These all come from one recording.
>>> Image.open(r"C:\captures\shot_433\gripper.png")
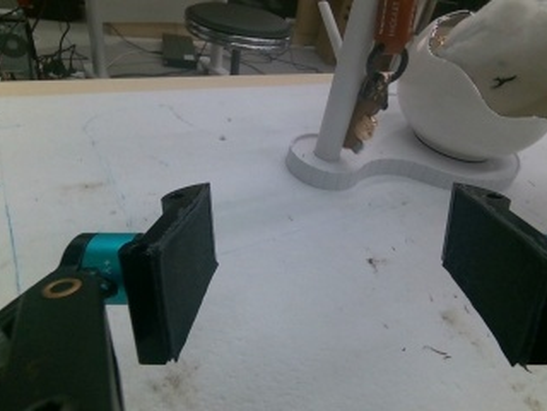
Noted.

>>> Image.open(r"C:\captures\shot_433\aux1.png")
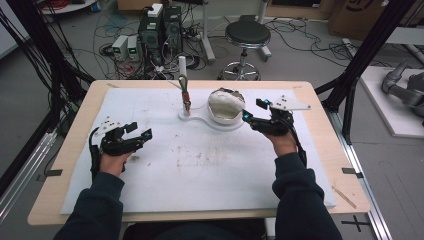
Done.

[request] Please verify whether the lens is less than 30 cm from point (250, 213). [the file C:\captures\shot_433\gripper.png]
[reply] Yes.
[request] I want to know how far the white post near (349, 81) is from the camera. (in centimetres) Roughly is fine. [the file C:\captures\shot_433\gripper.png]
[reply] 25
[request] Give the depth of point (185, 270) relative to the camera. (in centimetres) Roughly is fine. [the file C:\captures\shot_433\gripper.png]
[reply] 8
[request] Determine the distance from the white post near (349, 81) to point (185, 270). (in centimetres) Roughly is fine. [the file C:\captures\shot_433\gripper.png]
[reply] 20
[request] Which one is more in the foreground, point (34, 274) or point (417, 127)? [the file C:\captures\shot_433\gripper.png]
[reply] point (34, 274)
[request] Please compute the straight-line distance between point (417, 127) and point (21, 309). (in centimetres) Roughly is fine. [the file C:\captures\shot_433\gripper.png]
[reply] 32
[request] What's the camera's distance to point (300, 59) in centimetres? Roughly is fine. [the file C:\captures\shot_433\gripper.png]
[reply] 250
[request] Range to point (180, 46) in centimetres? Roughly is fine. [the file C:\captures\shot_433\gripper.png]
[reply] 215
